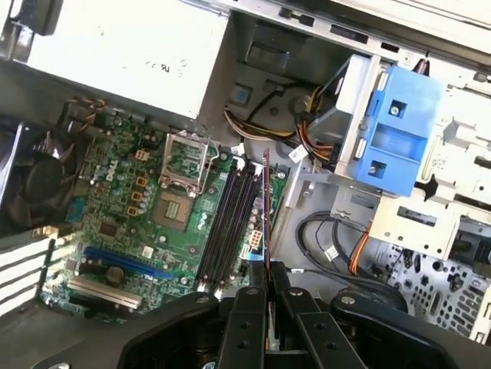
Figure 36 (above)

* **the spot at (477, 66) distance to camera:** 207 mm.
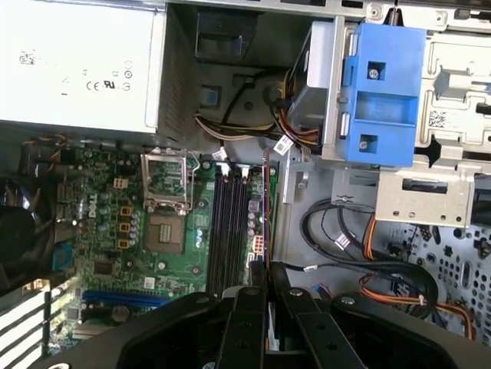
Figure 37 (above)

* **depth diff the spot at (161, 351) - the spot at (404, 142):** -87 mm.
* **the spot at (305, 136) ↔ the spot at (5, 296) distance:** 326 mm.
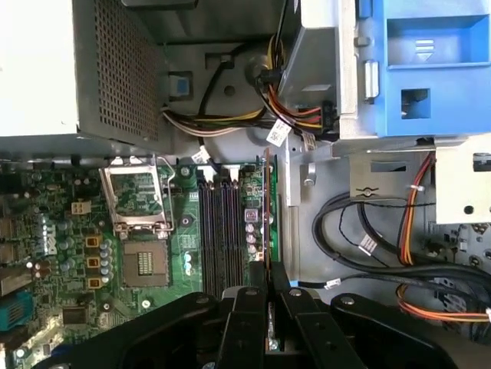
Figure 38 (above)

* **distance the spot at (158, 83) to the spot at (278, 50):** 97 mm.
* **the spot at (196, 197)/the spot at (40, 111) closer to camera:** The spot at (40, 111).
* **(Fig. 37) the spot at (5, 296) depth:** 280 mm.
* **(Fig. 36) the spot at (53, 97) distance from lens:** 277 mm.
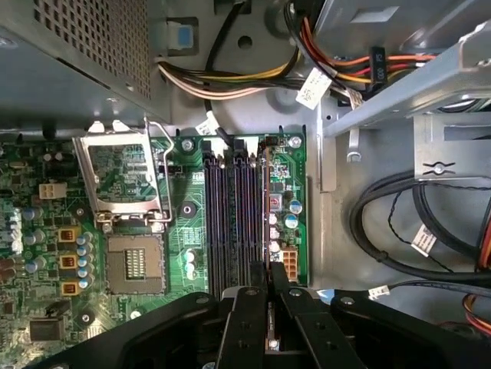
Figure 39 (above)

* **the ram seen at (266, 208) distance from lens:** 198 mm.
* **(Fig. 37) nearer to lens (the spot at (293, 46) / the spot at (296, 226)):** The spot at (293, 46).
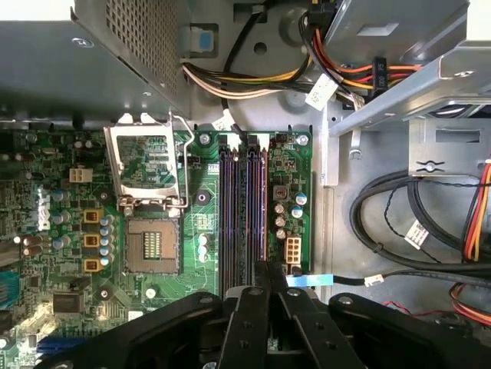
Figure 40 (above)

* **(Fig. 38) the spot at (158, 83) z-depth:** 239 mm.
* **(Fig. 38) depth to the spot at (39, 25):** 121 mm.
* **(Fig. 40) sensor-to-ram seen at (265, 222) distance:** 216 mm.
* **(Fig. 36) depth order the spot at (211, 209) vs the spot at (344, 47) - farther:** The spot at (211, 209).
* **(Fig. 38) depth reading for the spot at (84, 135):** 132 mm.
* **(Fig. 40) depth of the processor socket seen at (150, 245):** 229 mm.
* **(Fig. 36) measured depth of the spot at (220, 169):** 362 mm.
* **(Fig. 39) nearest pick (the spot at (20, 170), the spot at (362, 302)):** The spot at (362, 302).
